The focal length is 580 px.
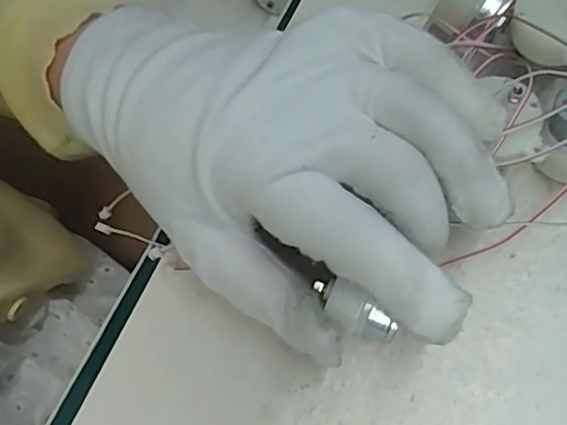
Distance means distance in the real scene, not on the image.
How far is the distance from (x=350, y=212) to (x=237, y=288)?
48 millimetres

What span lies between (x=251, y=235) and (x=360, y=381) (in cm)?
6.5

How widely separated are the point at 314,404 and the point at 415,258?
68 mm

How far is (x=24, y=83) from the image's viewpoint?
0.249 metres

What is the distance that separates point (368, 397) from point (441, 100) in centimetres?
10.4

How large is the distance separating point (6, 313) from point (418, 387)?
19.0 centimetres

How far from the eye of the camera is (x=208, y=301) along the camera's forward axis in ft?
0.711

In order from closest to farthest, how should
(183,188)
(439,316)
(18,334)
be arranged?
(439,316), (183,188), (18,334)

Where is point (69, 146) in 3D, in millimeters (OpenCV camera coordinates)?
(-96, -29, 275)

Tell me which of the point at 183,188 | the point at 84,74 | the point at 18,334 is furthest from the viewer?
the point at 18,334

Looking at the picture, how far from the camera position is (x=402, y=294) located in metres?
0.166

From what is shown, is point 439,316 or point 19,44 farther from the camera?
point 19,44

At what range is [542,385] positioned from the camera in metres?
0.191

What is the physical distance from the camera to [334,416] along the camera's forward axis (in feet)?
0.644

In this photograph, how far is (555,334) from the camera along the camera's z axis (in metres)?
0.197

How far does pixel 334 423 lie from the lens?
19.6cm

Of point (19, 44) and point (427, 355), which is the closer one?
point (427, 355)

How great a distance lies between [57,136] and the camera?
0.878ft

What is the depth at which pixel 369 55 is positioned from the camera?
190mm

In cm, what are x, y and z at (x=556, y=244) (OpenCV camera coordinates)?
(10.3, 1.2, 20.8)

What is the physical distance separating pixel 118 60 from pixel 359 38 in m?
0.084

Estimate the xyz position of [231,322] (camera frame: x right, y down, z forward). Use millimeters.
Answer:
(-19, 41, 212)

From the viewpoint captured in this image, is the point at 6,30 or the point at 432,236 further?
the point at 6,30
